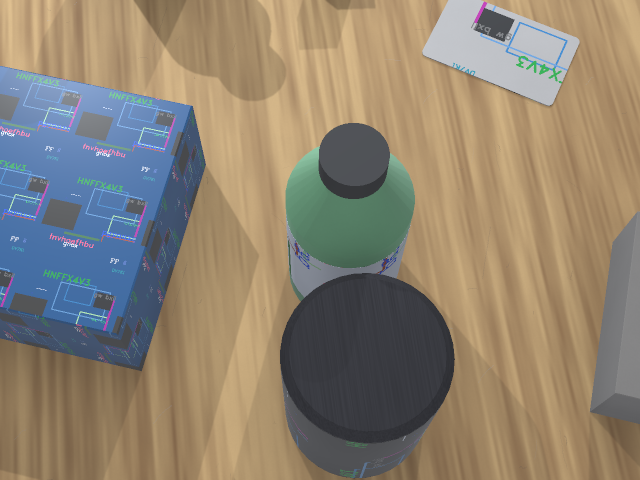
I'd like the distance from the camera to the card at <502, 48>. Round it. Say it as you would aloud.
fifty-seven centimetres
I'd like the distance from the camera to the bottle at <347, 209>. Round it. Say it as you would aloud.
forty centimetres
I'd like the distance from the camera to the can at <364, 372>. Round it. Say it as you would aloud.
thirty-eight centimetres
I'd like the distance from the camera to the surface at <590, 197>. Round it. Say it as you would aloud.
fifty-four centimetres
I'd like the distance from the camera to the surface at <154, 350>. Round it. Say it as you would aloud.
fifty centimetres
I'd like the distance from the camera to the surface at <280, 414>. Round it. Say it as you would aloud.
forty-nine centimetres
